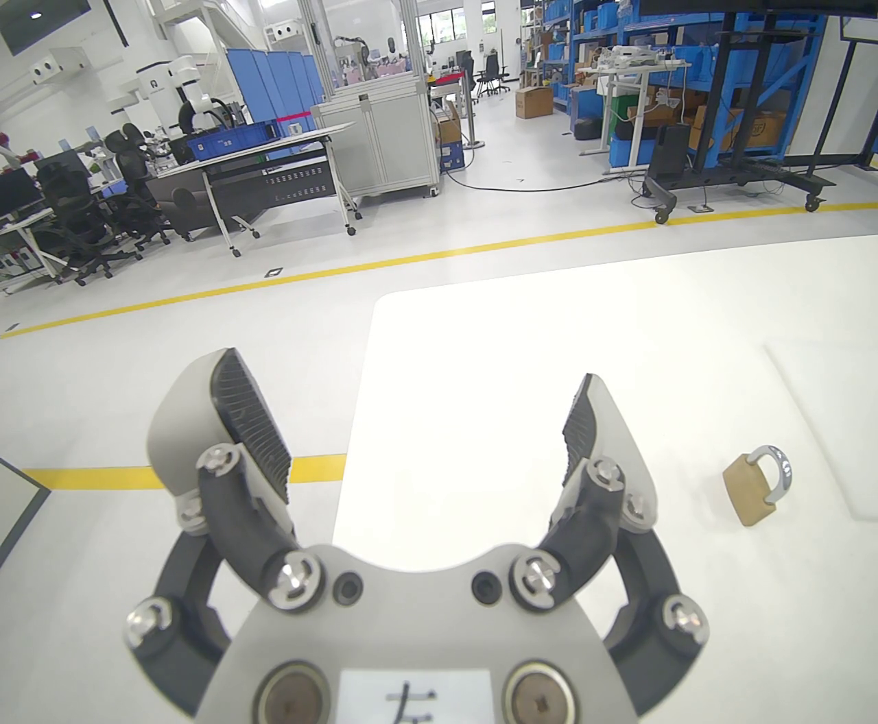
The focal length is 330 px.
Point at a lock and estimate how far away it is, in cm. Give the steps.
Pixel: (755, 487)
Opposite edges: (747, 454), (773, 511)
Apparent size = sqrt((773 - 747)^2 + (511 - 454)^2) = 63 px
True size ≈ 4.1 cm
Depth = focal length * true size / apparent size = 330 * 4.1 / 63 = 21.5 cm
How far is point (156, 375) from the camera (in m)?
1.716
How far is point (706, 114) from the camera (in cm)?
182.8
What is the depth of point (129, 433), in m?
1.431
